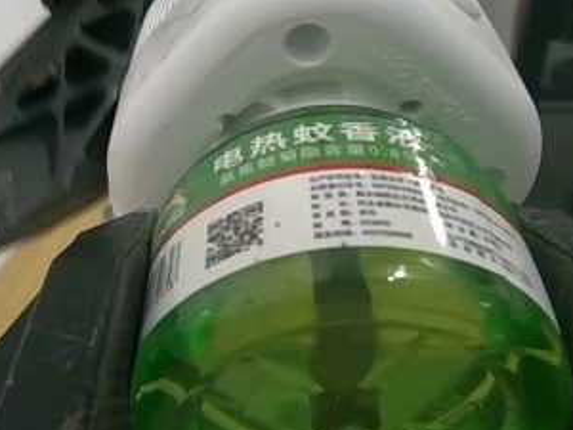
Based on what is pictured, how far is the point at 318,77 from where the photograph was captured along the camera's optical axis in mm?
87

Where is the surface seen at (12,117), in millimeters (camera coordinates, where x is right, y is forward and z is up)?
(-41, 110, 14)

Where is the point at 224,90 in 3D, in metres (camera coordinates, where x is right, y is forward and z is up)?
(-0.007, 0.087, 0.015)

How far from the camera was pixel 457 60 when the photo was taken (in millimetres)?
88

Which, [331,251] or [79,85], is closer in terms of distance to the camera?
[331,251]

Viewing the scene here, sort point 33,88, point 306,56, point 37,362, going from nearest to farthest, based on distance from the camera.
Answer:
point 37,362
point 306,56
point 33,88

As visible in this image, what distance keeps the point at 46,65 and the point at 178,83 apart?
0.04 metres

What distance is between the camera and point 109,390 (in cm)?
6.4

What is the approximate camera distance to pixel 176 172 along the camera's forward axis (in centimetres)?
10.1

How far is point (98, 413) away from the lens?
6.0cm

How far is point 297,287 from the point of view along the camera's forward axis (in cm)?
6.3

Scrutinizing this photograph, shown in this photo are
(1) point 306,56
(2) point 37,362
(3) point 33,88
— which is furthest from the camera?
(3) point 33,88

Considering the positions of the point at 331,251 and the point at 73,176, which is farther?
the point at 73,176

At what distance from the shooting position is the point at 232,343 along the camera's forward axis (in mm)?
65

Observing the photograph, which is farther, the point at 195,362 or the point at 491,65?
the point at 491,65

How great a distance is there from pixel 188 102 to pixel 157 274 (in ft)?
0.08

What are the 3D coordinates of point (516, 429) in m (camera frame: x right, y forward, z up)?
(0.022, 0.074, -0.020)

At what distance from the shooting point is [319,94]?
8.7 cm

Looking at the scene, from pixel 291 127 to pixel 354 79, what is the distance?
13mm

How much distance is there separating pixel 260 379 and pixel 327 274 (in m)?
0.01

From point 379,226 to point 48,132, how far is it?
6.2 centimetres

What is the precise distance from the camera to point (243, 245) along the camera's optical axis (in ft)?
0.22
